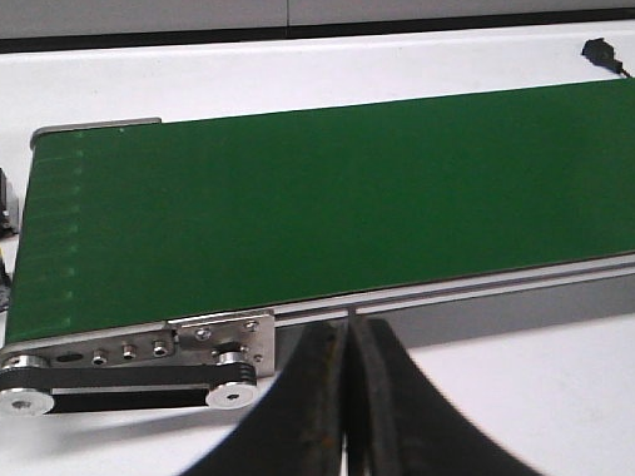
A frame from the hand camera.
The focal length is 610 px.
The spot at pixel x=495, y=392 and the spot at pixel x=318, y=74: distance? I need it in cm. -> 31.9
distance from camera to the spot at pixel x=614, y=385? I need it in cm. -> 37.0
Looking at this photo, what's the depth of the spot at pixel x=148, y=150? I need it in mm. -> 385
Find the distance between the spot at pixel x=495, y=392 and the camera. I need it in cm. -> 36.7
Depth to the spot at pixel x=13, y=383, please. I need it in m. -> 0.286
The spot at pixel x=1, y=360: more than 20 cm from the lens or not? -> yes
